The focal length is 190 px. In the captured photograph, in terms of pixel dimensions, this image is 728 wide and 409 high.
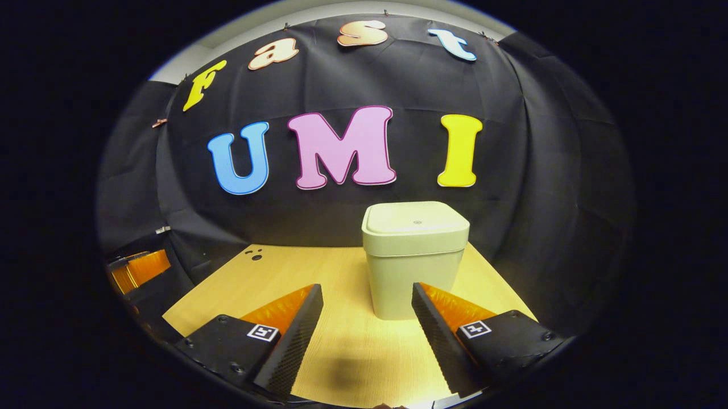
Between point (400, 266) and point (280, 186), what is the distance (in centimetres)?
54.0

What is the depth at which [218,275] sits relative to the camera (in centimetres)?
56.0

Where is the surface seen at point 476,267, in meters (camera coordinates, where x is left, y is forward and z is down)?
(-0.392, 0.516, 0.223)

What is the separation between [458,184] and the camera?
59.3 cm

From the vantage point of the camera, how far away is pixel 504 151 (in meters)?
0.505

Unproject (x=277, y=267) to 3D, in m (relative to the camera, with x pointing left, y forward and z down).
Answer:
(0.353, 0.665, 0.266)

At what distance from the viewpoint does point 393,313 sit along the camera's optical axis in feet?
1.165

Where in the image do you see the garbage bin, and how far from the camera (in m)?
[413,258], 0.292 m

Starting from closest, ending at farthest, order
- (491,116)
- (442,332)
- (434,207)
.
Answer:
(442,332) → (434,207) → (491,116)

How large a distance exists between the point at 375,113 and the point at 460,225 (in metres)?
0.453

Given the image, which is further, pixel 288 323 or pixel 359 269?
pixel 359 269

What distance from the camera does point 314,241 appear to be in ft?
2.643

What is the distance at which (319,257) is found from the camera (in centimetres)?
73.8

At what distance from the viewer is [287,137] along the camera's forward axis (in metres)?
0.543

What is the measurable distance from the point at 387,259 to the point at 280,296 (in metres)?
0.422

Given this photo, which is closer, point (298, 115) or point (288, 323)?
point (288, 323)

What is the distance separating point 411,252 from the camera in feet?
0.943

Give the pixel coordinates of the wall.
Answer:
(534, 188)

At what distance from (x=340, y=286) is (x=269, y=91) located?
81.6 cm
